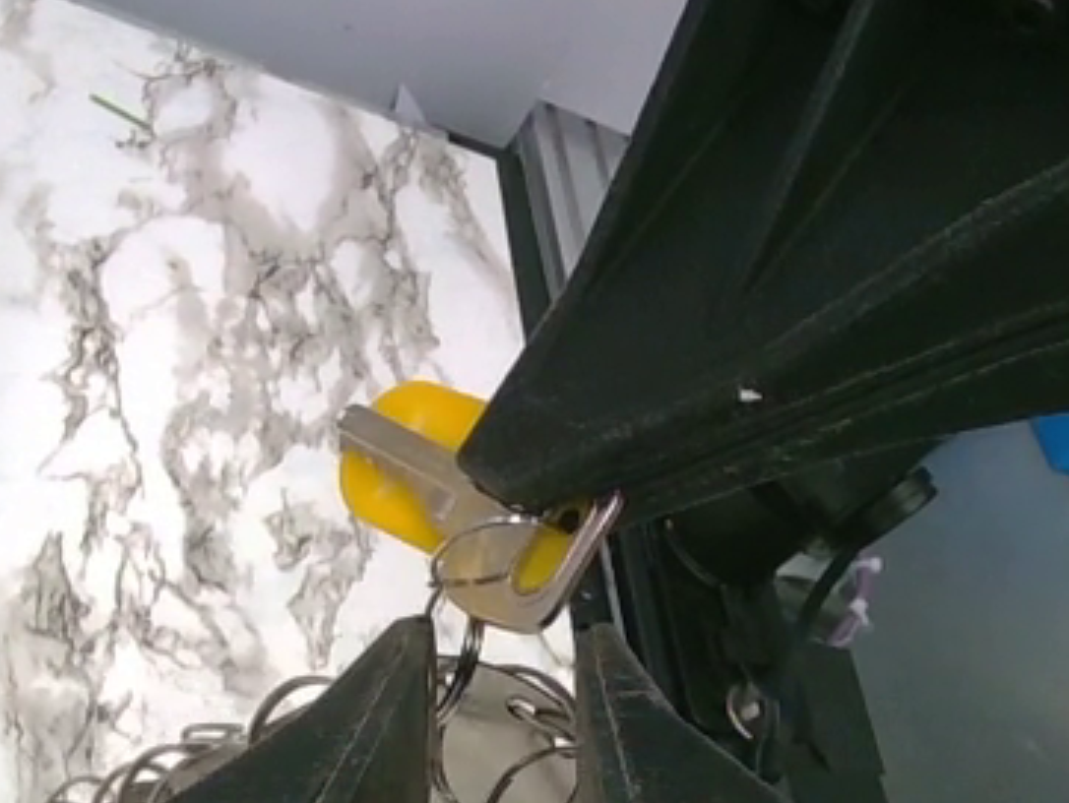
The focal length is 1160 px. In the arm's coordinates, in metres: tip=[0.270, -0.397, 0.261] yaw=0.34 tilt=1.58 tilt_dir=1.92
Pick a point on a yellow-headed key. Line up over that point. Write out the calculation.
Yellow-headed key: at (403, 473)
Spot straight below the gripper: (501, 646)
Gap right in the picture ≈ -0.016 m
Gap up in the picture ≈ 0.023 m
Picture right, in the arm's axes = (cos(yaw), sin(yaw)) = (cos(0.34), sin(0.34)) = (0.943, 0.333)
Picture up, in the arm's axes = (-sin(yaw), cos(yaw)) = (-0.333, 0.943)
Move = gap right * picture right + gap up * picture up = -0.016 * (0.943, 0.333) + 0.023 * (-0.333, 0.943) = (-0.023, 0.016) m
New position = tip + move = (0.270, -0.397) + (-0.023, 0.016) = (0.247, -0.381) m
Length of the move = sqrt((-0.023)^2 + 0.016^2) = 0.028 m
Already lined up (within 0.02 m)? 0.028 >= 0.02, so no
